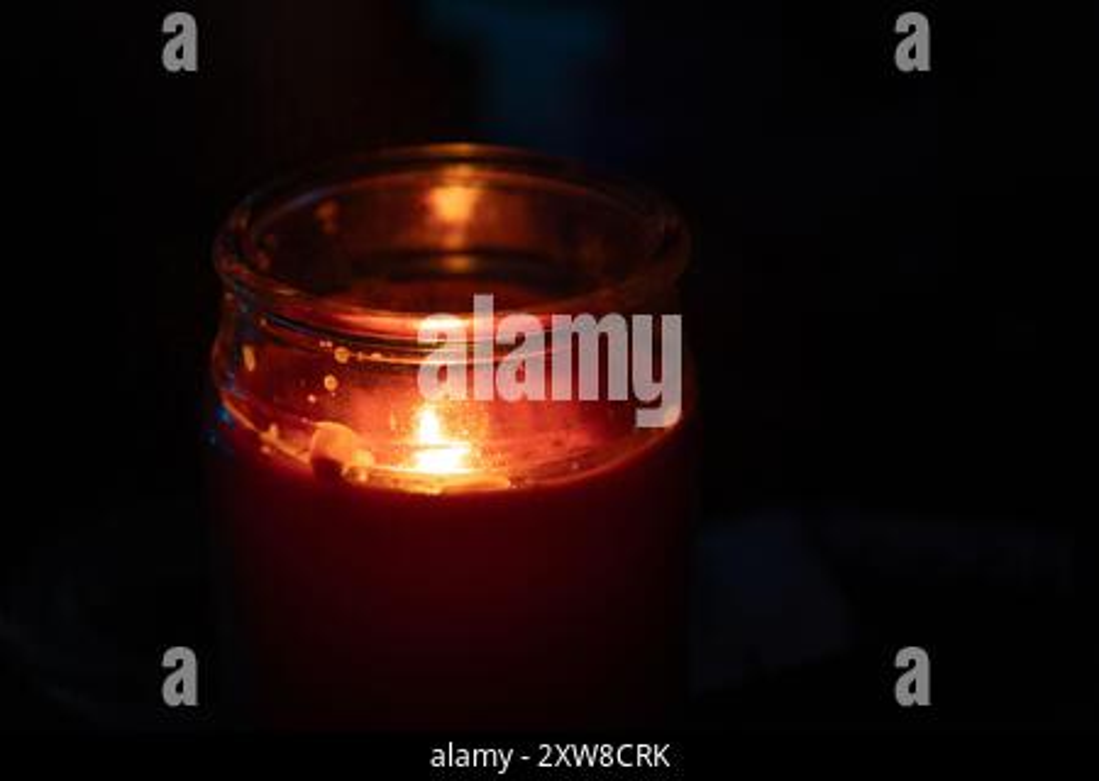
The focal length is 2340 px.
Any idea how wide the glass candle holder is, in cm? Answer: 7 cm
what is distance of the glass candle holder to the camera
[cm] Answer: 35 cm
